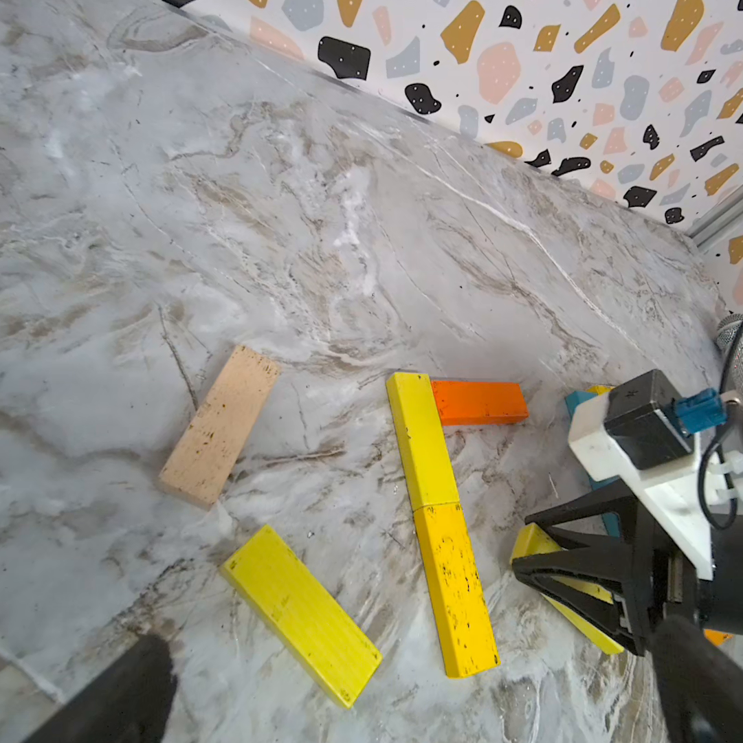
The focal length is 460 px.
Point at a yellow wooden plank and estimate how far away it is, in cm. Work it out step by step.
Pixel: (268, 574)
Edges: (243, 546), (365, 685)
Size in the image = √((365 − 243)² + (685 − 546)²) = 185 px
True size ≈ 8.9 cm
Distance = focal length × true size ÷ size in the image = 460 × 8.9 ÷ 185 = 22.1 cm
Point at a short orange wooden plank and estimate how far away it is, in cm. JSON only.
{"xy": [469, 402], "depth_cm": 34.5}
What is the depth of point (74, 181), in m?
0.285
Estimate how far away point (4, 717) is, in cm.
17.7
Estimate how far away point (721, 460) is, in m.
0.232
